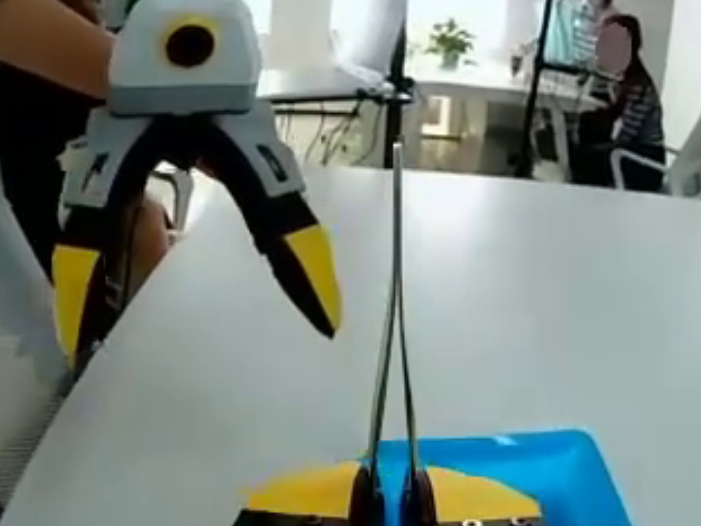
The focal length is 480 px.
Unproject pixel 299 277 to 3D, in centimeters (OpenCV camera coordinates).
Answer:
(-2.2, 0.6, 20.5)

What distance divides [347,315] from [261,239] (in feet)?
0.666

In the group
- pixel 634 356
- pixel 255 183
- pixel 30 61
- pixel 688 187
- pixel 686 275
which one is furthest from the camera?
pixel 688 187

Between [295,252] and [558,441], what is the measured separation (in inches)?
6.53

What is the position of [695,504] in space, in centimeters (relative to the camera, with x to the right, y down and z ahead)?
(21.5, 15.8, 21.5)

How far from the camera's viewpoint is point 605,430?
0.283m

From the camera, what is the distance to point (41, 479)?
0.750 feet

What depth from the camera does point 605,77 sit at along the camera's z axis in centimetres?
168.9

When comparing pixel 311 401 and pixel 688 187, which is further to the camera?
pixel 688 187

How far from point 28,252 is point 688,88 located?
4.430 meters

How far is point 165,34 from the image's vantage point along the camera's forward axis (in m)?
0.185

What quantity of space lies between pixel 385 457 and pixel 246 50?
20.5 centimetres

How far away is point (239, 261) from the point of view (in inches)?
19.02

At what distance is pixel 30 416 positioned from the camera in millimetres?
275

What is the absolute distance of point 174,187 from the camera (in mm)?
1125

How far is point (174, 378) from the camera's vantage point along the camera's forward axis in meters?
0.325

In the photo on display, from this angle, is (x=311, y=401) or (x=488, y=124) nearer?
(x=311, y=401)

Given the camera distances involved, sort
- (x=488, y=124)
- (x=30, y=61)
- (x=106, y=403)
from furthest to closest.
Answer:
(x=488, y=124) → (x=106, y=403) → (x=30, y=61)

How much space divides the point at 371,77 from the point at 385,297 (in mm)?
551

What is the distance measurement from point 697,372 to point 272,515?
40.5 cm

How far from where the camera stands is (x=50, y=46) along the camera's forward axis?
0.242 metres

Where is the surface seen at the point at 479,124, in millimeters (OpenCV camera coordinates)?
(820, -892, 2883)

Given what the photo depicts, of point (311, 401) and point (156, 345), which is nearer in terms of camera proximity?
point (311, 401)
